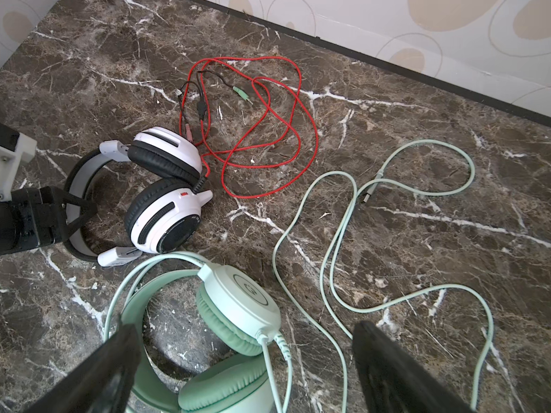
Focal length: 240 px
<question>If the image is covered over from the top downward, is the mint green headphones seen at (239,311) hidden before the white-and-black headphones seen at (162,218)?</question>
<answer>no</answer>
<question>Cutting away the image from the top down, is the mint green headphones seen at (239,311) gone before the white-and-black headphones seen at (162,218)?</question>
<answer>no</answer>
